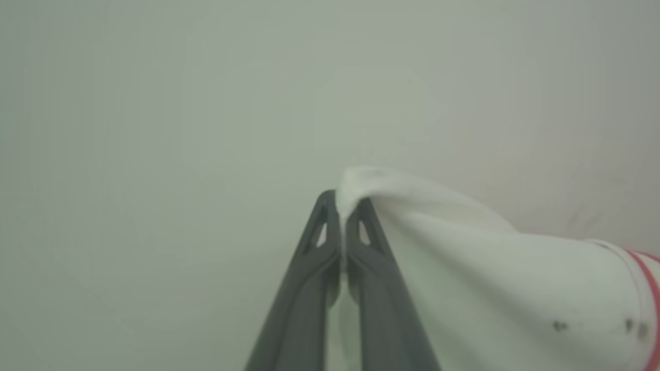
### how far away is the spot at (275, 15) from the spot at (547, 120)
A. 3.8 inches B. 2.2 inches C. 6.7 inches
C.

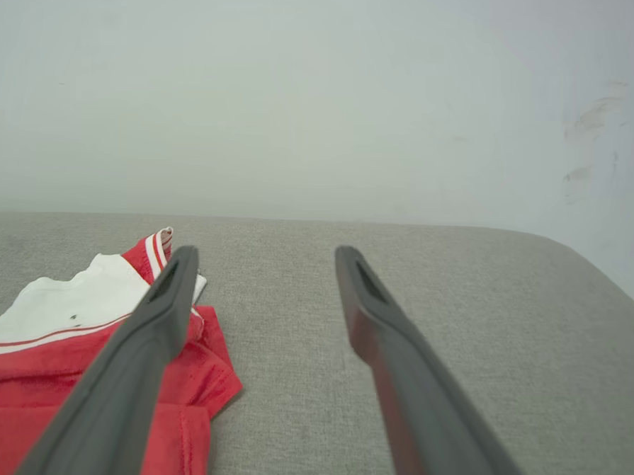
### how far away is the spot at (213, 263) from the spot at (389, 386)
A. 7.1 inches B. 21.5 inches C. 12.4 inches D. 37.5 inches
C.

